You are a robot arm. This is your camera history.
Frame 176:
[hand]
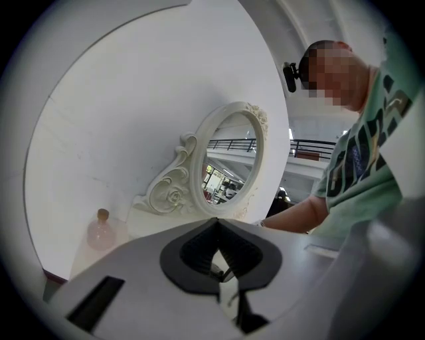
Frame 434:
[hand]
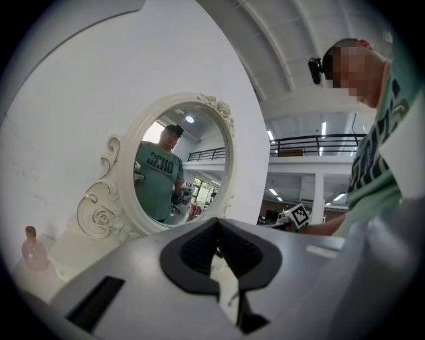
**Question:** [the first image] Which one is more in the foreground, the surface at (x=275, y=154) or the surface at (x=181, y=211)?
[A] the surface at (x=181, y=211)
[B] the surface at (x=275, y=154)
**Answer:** [A] the surface at (x=181, y=211)

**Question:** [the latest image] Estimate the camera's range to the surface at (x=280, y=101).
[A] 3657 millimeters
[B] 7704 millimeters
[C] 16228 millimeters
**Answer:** [A] 3657 millimeters

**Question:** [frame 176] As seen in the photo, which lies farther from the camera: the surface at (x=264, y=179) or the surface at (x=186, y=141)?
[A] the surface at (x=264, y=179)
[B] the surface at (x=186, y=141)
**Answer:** [A] the surface at (x=264, y=179)

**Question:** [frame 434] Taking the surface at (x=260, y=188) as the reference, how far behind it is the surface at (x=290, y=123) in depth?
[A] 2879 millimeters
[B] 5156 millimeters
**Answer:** [A] 2879 millimeters

